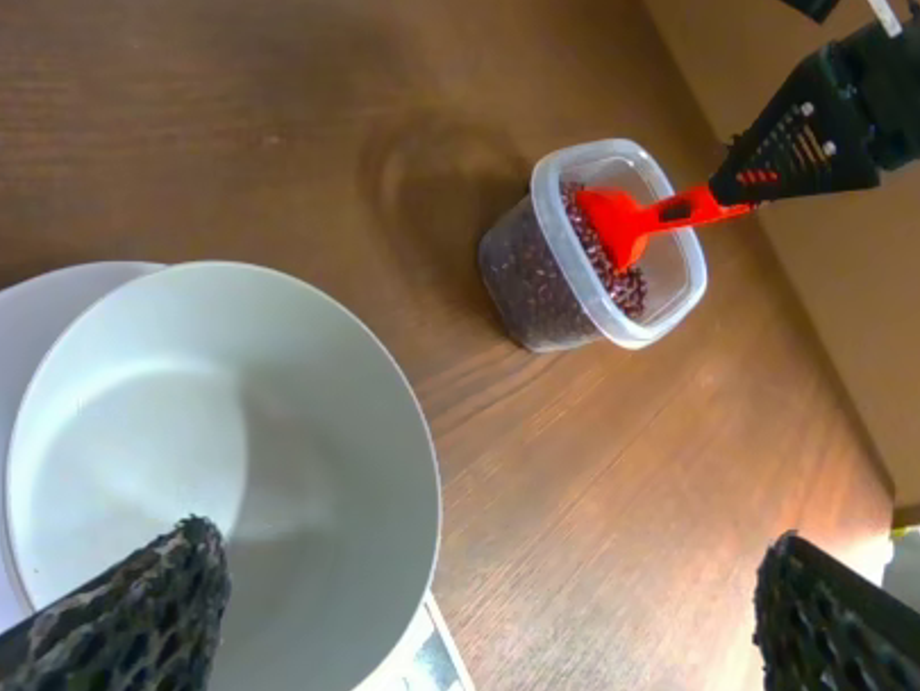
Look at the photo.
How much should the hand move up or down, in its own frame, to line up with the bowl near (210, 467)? 7.0 cm down
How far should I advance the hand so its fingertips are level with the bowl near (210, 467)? 11.1 cm
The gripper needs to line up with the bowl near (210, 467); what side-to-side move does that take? 9.0 cm to the left
